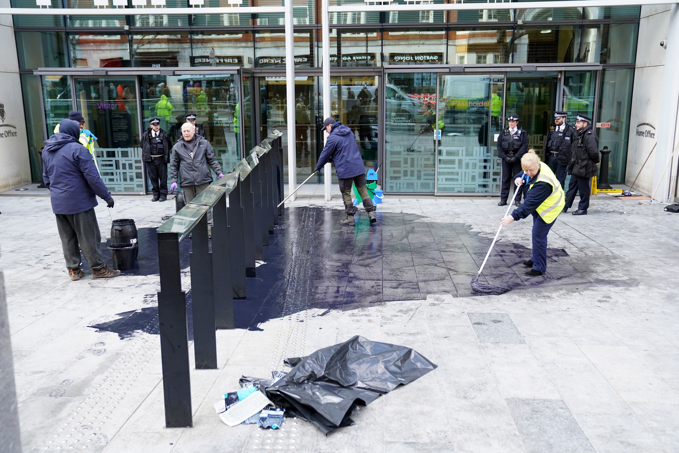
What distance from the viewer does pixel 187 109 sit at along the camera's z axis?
1363 cm

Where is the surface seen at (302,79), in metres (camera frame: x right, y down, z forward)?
(-0.89, -3.56, 14.20)

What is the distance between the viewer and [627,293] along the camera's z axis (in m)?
6.80

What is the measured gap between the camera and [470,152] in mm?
13047

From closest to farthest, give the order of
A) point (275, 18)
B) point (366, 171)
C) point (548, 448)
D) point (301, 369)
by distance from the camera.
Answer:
point (548, 448)
point (301, 369)
point (366, 171)
point (275, 18)

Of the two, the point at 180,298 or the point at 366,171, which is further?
the point at 366,171

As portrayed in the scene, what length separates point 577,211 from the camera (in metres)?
11.2

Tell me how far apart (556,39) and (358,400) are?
12.0m

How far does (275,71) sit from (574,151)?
278 inches

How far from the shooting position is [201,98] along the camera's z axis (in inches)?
533

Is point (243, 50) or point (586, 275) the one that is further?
point (243, 50)

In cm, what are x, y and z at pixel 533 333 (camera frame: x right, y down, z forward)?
(187, 103, 564)

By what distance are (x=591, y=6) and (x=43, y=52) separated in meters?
13.1

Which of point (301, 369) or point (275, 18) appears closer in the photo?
point (301, 369)

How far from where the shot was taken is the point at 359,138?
13.9 meters

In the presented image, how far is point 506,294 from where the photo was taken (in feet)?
22.4

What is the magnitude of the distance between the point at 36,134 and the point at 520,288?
42.7ft

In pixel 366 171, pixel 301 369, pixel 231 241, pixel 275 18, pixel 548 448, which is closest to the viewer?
pixel 548 448

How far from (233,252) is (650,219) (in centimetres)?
798

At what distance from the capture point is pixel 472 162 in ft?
42.9

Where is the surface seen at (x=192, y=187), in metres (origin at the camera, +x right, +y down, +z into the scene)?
(-2.29, -0.61, 9.09)

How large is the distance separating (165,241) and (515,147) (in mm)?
9354

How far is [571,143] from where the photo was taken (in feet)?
37.1
